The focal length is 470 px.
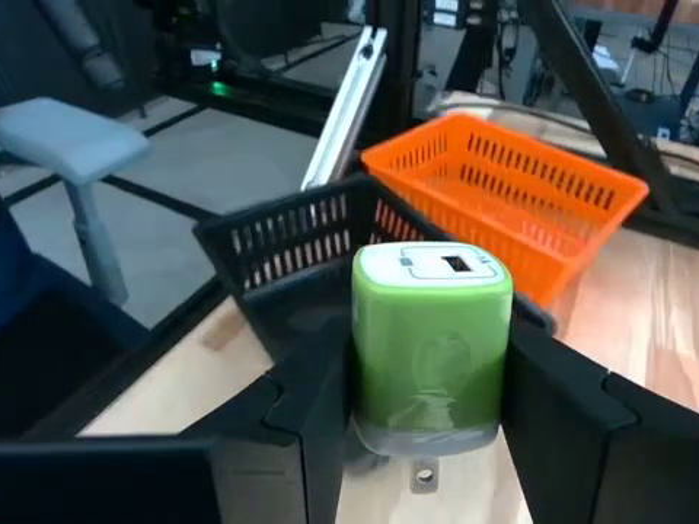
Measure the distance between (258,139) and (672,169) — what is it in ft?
6.766

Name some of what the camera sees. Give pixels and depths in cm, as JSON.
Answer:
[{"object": "green charger", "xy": [431, 342], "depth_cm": 8.2}]

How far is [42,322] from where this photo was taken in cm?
63.1

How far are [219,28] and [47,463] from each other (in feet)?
1.732

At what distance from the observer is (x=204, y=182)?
199.5cm

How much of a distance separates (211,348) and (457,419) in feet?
0.651

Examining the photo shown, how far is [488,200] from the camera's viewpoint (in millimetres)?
360

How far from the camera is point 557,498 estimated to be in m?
0.071

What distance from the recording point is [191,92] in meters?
0.509

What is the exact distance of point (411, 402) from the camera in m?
0.086

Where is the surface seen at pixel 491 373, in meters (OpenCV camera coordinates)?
(0.026, 0.020, 0.084)

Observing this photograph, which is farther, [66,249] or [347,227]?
[66,249]

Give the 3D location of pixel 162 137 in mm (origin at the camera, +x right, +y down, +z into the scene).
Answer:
(-870, -584, 2288)

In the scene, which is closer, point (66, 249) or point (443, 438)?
point (443, 438)

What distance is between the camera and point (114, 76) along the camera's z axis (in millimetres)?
369

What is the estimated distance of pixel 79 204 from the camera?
2.455 feet

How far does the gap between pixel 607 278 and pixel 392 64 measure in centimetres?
22.5

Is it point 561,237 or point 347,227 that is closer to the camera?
point 347,227
